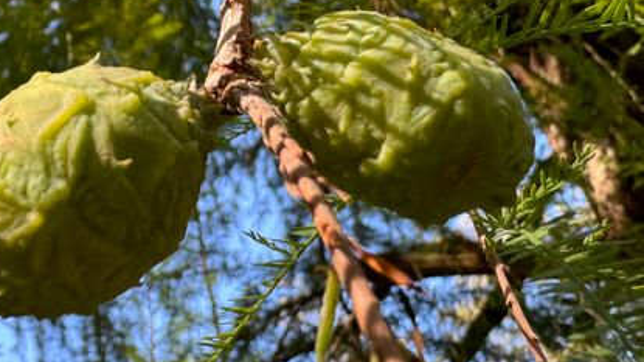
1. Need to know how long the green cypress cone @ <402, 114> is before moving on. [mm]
approx. 27 mm
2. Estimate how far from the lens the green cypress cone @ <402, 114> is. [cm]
approx. 12.6 cm
